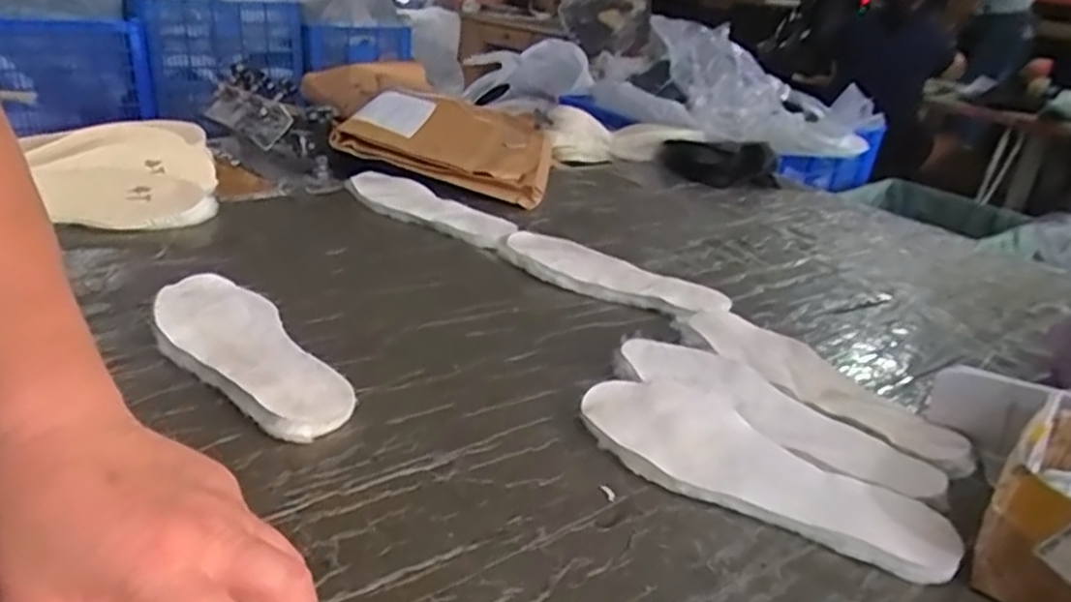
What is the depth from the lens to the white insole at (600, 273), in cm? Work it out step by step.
Edge pixels: (508, 236), (729, 310)
Actual size across the view ~ 25.7 cm
Apparent size = sqrt((729 - 508)**2 + (310 - 236)**2) = 233 px
Focal length ~ 720 px
Distance from the camera = focal length * actual size / apparent size = 720 * 25.7 / 233 = 79.4 cm
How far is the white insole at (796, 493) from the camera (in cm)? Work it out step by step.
Edge pixels: (588, 389), (956, 573)
Actual size across the view ~ 29.3 cm
Apparent size = sqrt((956 - 588)**2 + (573 - 389)**2) = 411 px
Distance from the camera = focal length * actual size / apparent size = 720 * 29.3 / 411 = 51.3 cm
